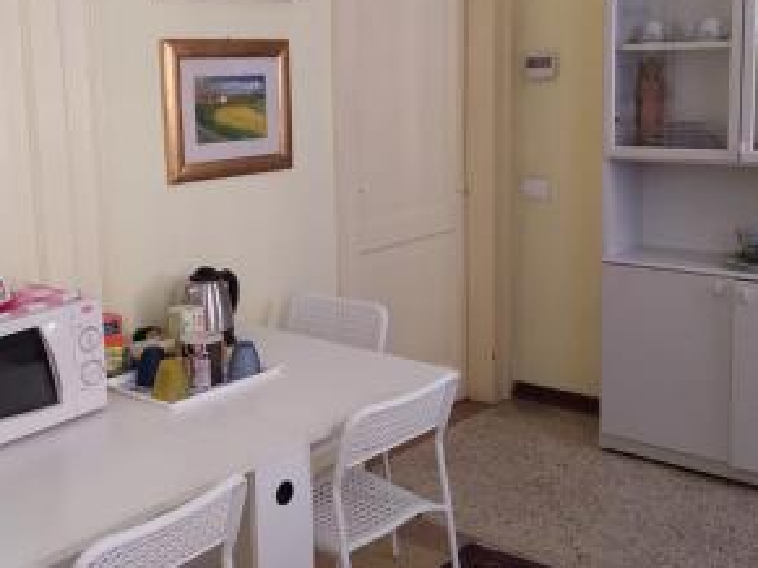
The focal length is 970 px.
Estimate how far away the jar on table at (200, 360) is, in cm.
237.5
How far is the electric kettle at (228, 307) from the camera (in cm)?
261.9
